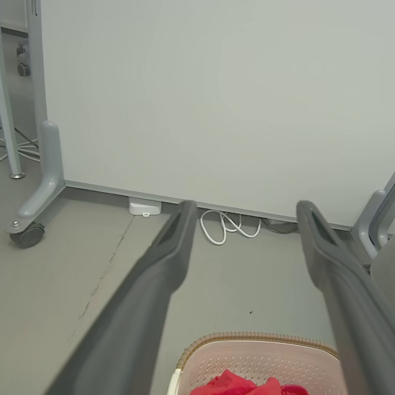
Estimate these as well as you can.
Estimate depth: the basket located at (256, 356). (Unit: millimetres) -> 445
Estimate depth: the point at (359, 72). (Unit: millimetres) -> 573
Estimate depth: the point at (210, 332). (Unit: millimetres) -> 588
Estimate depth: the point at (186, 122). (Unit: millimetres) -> 693
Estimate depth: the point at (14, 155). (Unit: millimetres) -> 904
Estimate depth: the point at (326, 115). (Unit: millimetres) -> 639
